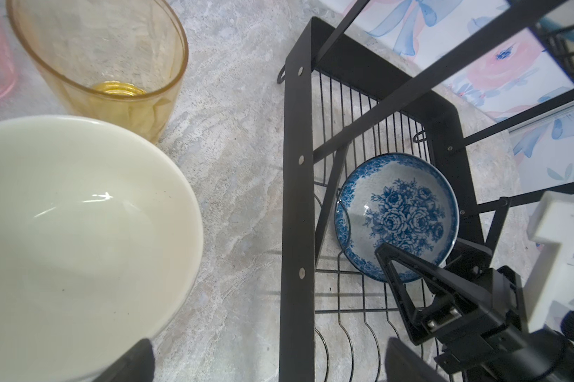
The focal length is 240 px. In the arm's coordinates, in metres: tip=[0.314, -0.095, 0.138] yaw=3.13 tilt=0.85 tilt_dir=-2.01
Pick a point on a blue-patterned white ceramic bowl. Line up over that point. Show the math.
Blue-patterned white ceramic bowl: pixel (398, 200)
Where the gripper would land: (203, 319)
Error right in the picture: about 0.178 m
Error up in the picture: about 0.106 m
Picture right, in the arm's axes = (cos(yaw), sin(yaw)) = (cos(3.13), sin(3.13)) = (-1.000, 0.012)
Picture up, in the arm's axes = (-sin(yaw), cos(yaw)) = (-0.012, -1.000)
Move = error right * picture right + error up * picture up = 0.178 * (-1.000, 0.012) + 0.106 * (-0.012, -1.000) = (-0.179, -0.104) m
New position = tip + move = (0.314, -0.095) + (-0.179, -0.104) = (0.135, -0.199) m
Distance to move = sqrt((-0.179)^2 + (-0.104)^2) = 0.207 m
Already lined up (within 0.02 m)? 0.207 >= 0.02, so no
